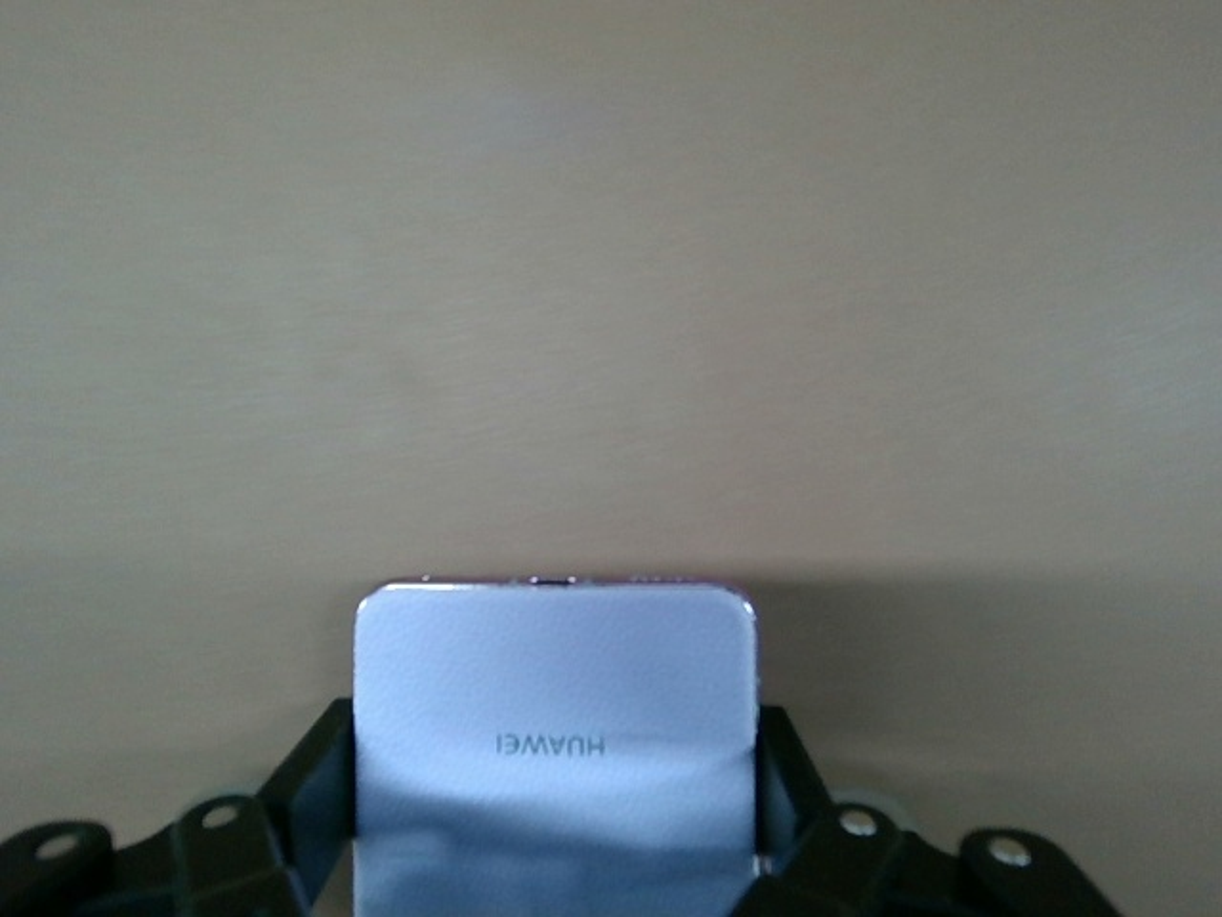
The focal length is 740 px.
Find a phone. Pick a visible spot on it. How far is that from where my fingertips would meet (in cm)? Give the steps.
Where the fingertips would meet: at (567, 730), depth ≈ 16.4 cm
Phone: at (558, 726), depth ≈ 13.0 cm
Ahead = object depth - fingertip depth = 13.0 - 16.4 = -3.4 cm
Right of the fingertips ≈ 0.1 cm
Down from the fingertips ≈ -1.3 cm
Straight-line distance = sqrt(ahead^2 + right^2 + down^2) = sqrt((-3.4)^2 + 0.1^2 + (-1.3)^2) = 3.6 cm
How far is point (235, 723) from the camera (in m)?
0.151
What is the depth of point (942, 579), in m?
0.153
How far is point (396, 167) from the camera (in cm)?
15.7
